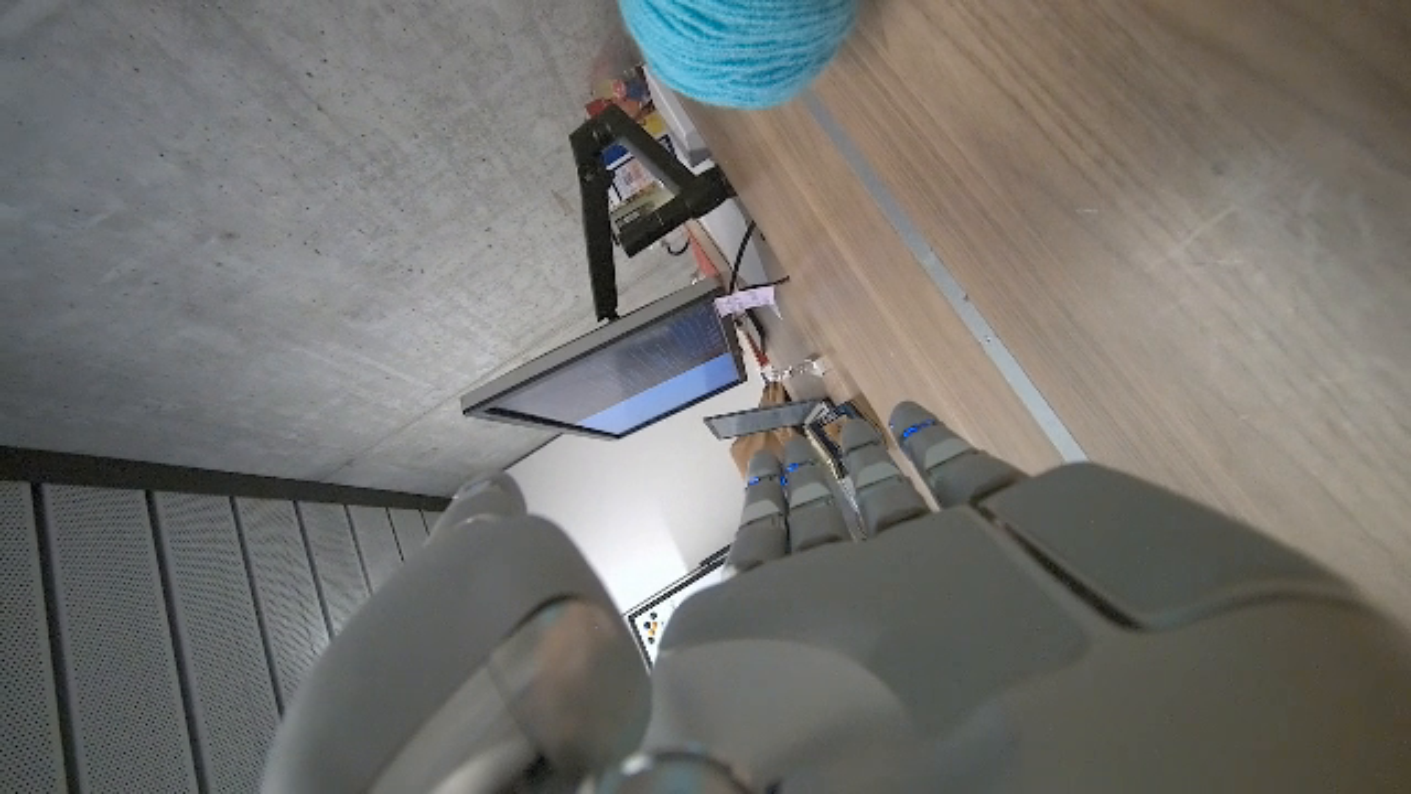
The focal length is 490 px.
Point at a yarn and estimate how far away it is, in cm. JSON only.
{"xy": [737, 54], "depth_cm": 20.1}
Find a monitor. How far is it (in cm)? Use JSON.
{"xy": [565, 387], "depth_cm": 69.6}
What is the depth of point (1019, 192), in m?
0.207
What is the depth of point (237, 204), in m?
0.914
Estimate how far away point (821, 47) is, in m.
0.211
